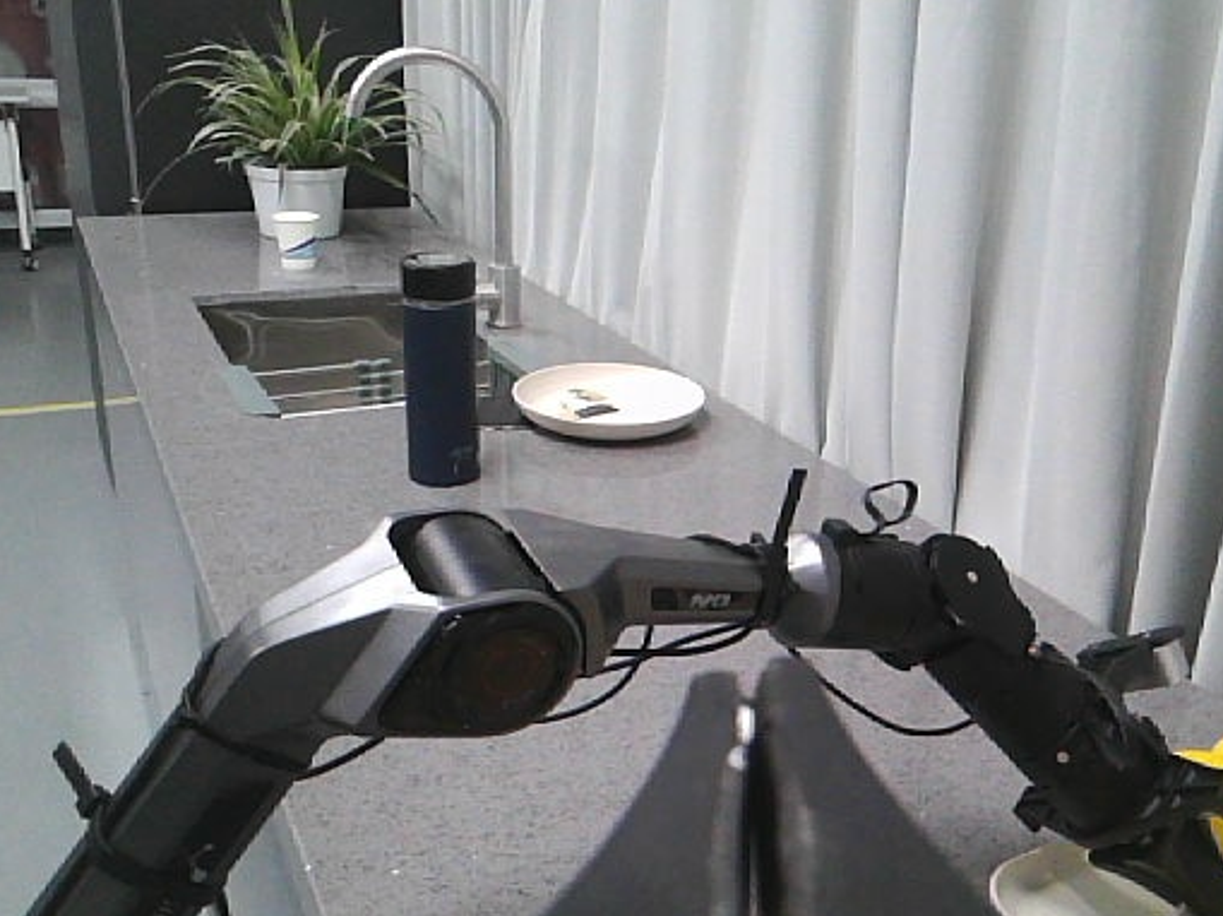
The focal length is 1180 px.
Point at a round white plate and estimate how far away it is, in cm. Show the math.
Position in the image: (587, 400)
Endpoints: (517, 401), (702, 401)
Apparent size = 702 - 517 = 185 px
True size ~ 21.2 cm
Depth = focal length * true size / apparent size = 1180 * 21.2 / 185 = 135.2 cm
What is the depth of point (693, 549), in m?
0.54
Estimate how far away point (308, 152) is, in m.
2.09
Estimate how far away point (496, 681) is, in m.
0.44
